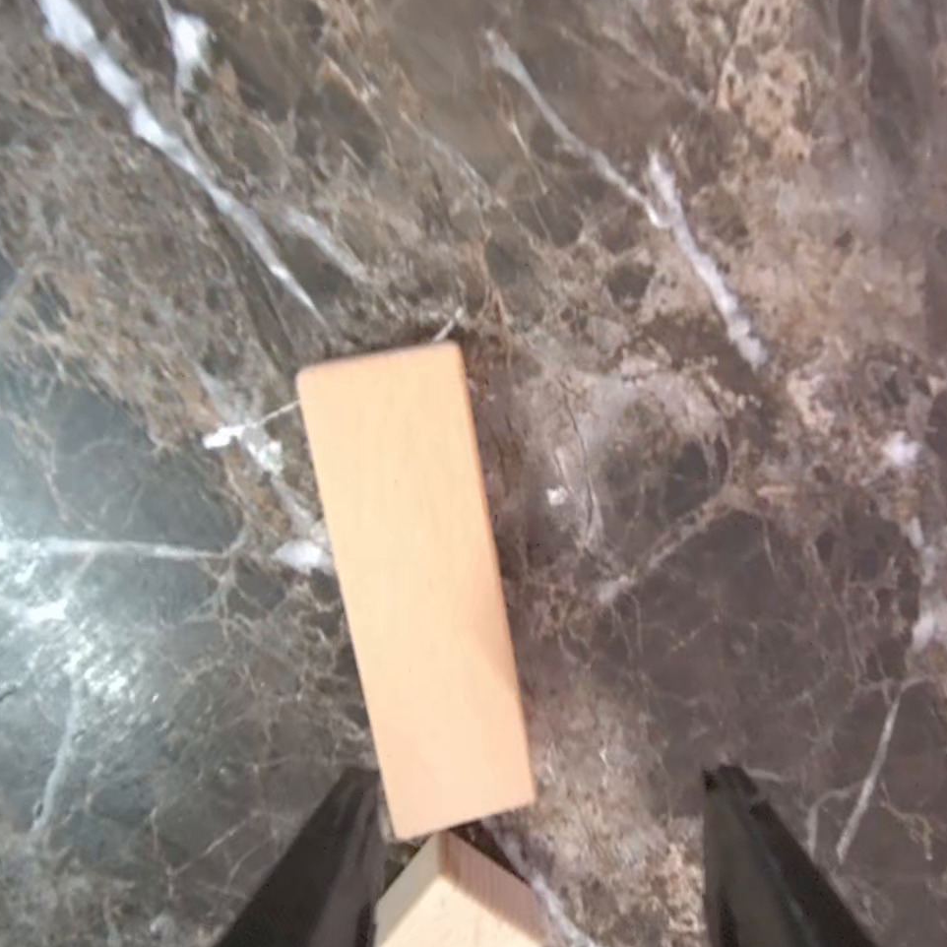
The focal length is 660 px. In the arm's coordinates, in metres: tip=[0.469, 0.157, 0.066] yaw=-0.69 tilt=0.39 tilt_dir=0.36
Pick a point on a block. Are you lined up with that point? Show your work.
Block: at (383, 406)
Where the gripper would land: (507, 689)
Offset right in the image ≈ -0.023 m
Offset up in the image ≈ 0.051 m
Image right, in the arm's axes = (cos(yaw), sin(yaw)) = (cos(-0.69), sin(-0.69)) = (0.771, -0.637)
Image up, in the arm's axes = (-sin(yaw), cos(yaw)) = (0.637, 0.771)
Move = offset right × image right + offset up × image up = -0.023 × (0.771, -0.637) + 0.051 × (0.637, 0.771) = (0.015, 0.054) m
Goal = tip + move = (0.469, 0.157) + (0.015, 0.054) = (0.484, 0.211) m
Distance to move = √(0.015² + 0.054²) = 0.056 m
Lined up (within 0.02 m)? 0.056 ≥ 0.02, so no
